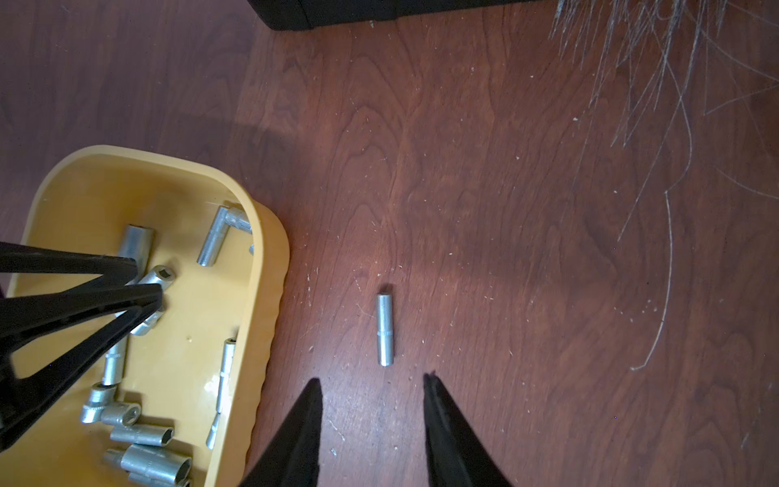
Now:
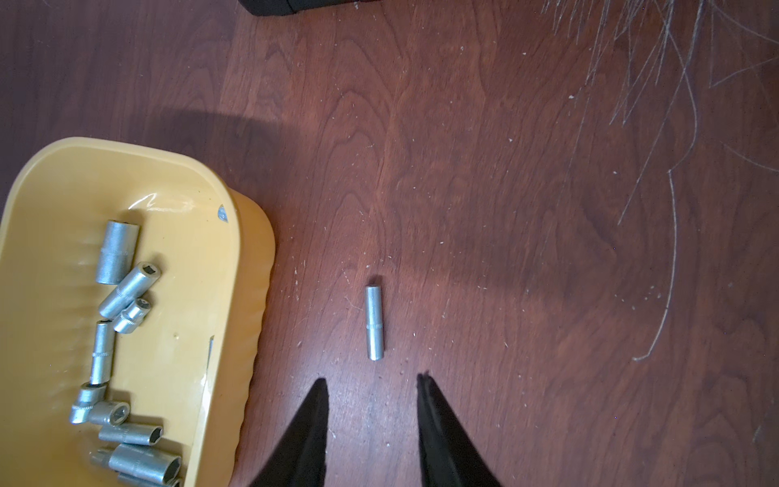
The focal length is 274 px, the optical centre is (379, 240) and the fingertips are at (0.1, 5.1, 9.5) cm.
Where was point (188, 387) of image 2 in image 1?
[199, 389]
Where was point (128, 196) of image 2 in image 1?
[145, 201]
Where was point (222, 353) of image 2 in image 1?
[243, 358]
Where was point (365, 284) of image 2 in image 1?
[376, 292]
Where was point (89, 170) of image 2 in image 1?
[111, 176]
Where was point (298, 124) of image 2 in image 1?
[313, 136]
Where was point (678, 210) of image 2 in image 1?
[674, 229]
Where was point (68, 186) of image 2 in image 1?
[91, 191]
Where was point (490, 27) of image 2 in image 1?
[499, 50]
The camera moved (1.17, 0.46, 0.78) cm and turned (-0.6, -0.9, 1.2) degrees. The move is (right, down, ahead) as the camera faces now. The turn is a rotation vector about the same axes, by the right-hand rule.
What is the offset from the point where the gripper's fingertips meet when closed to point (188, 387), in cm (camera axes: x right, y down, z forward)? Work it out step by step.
Same point in image 1: (199, 389)
Lens distortion: small
Corrected for the turn = (199, 389) rotated by (0.6, 0.9, -1.2) degrees = (209, 387)
Shift in x = 209 − 188 = 21 px
Pixels from centre = 209 − 379 = -170 px
Depth = (focal length × move right − pixels from centre × move ahead) / shift = (274 × 1.17 − (-170) × 0.78) / 21 = (320.58 − (-132.6)) / 21 = 453.18 / 21 = 21.6 cm
Right of the camera ≈ -15.1 cm
Down from the camera ≈ 10.9 cm
Offset = (right, down, depth) − fingertips = (-15.1, 10.9, 21.6) − (0.1, 5.1, 9.5) = (-15.2, 5.8, 12.1) cm
Would closing now pinch that exact spot? no
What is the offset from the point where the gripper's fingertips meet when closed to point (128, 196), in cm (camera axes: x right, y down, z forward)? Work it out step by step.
Same point in image 1: (145, 201)
Lens distortion: small
Corrected for the turn = (145, 201) rotated by (0.6, 0.9, -1.2) degrees = (151, 203)
Shift in x = 151 − 128 = 23 px
Pixels from centre = 151 − 379 = -228 px
Depth = (focal length × move right − pixels from centre × move ahead) / shift = (274 × 1.17 − (-228) × 0.78) / 23 = (320.58 − (-177.84)) / 23 = 498.42 / 23 = 21.7 cm
Right of the camera ≈ -20.0 cm
Down from the camera ≈ -3.3 cm
Offset = (right, down, depth) − fingertips = (-20.0, -3.3, 21.7) − (0.1, 5.1, 9.5) = (-20.1, -8.4, 12.2) cm
Would closing now pinch that exact spot? no
